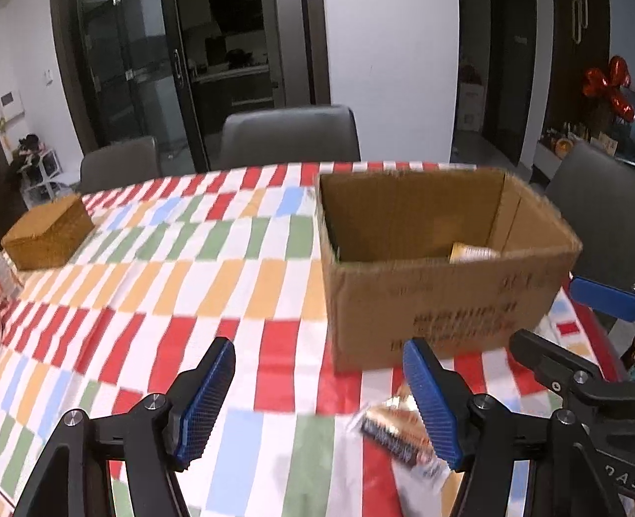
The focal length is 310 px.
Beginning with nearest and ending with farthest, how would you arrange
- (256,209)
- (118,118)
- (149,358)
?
(149,358)
(256,209)
(118,118)

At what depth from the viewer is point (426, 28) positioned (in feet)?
3.216

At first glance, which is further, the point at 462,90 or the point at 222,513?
the point at 462,90

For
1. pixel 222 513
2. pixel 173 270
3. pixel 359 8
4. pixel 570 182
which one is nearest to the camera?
pixel 222 513

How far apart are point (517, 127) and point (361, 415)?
10.083 feet

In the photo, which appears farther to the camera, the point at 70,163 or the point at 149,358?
the point at 70,163

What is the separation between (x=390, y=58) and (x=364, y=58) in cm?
11.8

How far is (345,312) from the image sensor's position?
0.221m

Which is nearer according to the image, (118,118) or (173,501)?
(173,501)

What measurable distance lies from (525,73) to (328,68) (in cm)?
217.0

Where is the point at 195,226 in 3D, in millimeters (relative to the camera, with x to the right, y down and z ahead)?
(-224, -60, 528)

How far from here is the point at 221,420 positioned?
26.1 cm

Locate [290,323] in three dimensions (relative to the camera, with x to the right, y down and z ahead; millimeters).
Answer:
(-32, 76, 351)

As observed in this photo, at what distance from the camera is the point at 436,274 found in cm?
19.9

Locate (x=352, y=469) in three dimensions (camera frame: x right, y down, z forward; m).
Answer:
(0.031, 0.184, 0.219)

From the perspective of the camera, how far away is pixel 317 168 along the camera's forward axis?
668 millimetres

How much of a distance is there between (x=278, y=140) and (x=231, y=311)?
0.546 metres

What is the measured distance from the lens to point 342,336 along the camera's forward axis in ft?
0.794

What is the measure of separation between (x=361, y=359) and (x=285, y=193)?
40.1cm

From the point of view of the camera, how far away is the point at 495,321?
246 millimetres

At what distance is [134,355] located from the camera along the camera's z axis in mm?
321

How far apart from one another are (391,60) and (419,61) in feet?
0.415

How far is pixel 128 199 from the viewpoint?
2.182ft
